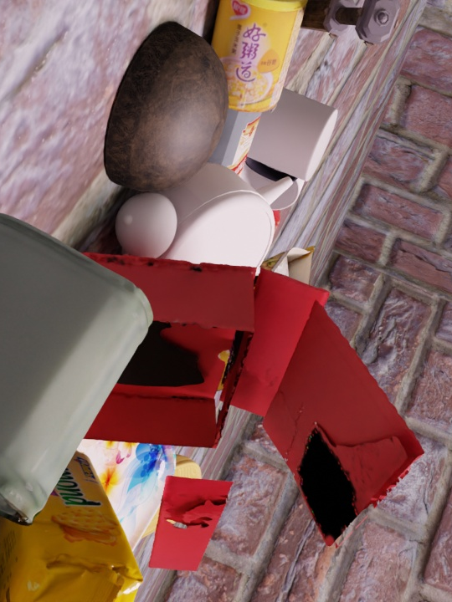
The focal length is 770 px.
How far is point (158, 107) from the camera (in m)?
0.522
